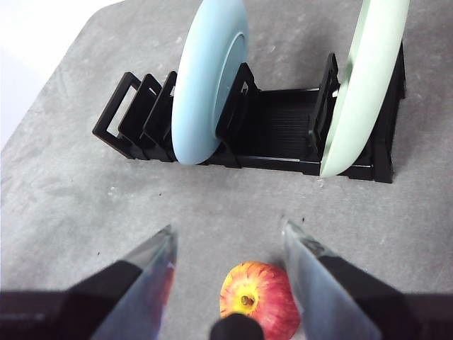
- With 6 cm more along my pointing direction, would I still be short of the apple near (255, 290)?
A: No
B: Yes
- B
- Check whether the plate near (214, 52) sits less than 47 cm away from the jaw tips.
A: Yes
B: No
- A
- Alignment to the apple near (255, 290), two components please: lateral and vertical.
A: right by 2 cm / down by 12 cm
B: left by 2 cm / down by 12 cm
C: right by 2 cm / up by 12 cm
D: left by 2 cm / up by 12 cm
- A
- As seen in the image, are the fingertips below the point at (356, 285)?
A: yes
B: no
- B
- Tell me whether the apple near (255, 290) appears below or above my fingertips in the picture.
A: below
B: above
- A
